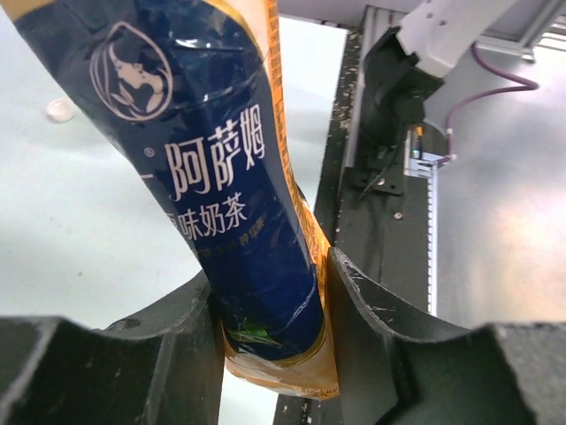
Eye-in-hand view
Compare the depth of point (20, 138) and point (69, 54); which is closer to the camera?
point (69, 54)
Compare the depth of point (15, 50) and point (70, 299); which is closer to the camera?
point (70, 299)
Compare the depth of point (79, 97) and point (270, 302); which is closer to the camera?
point (79, 97)
